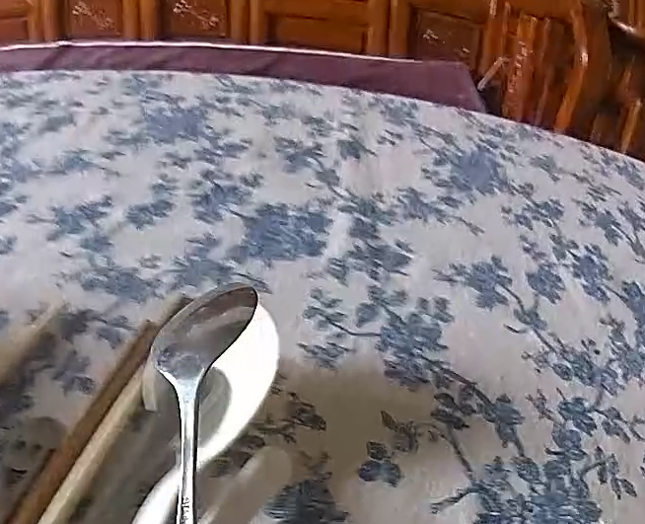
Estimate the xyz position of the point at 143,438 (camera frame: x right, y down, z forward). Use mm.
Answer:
(-64, 63, 205)

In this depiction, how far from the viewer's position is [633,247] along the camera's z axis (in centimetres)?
40.0

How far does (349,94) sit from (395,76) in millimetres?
497

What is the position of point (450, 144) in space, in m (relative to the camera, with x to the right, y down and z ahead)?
(0.106, -0.098, 0.486)

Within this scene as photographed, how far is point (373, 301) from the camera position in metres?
0.29

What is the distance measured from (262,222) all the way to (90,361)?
13.8 centimetres

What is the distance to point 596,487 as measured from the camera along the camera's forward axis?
0.712 feet

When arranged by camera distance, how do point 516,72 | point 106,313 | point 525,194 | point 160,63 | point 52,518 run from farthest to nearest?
point 160,63
point 516,72
point 525,194
point 106,313
point 52,518

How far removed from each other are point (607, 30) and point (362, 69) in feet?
1.63

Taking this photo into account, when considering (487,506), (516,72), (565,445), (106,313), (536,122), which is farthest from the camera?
(516,72)

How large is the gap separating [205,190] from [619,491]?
27.7 centimetres

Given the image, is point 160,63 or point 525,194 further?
point 160,63

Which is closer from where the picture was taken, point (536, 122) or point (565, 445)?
point (565, 445)

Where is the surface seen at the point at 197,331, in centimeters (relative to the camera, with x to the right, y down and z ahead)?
(-3.4, 1.9, 16.5)

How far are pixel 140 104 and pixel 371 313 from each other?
0.31m

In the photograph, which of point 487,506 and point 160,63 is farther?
point 160,63

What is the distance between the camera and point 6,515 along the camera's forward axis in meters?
0.17

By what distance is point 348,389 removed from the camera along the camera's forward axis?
241 millimetres

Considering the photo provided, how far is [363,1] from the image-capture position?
1.11 m

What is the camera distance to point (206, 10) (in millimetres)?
1132

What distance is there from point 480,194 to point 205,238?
200mm

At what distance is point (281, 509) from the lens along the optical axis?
0.19 m

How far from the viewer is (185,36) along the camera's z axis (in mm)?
1152
